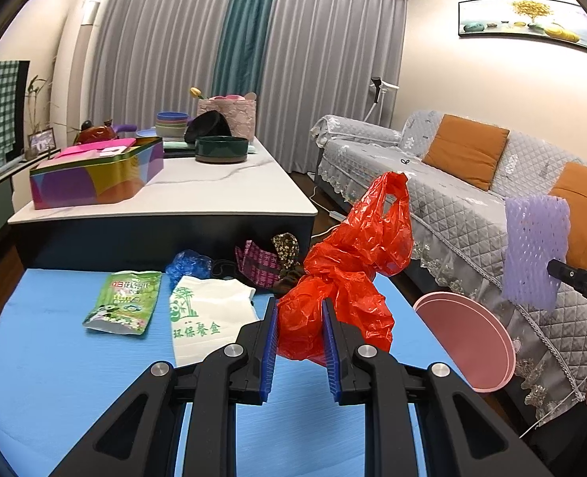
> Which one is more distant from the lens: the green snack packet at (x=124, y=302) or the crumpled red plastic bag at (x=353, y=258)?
The green snack packet, I'd say.
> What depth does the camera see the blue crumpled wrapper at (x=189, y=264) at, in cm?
Close to 31.2 centimetres.
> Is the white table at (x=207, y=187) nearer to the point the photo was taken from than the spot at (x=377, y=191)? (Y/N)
N
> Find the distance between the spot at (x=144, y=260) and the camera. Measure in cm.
Roughly 31.9 centimetres.
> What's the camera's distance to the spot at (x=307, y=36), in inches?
Approximately 63.3 inches.
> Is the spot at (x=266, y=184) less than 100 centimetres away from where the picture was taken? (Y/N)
Y
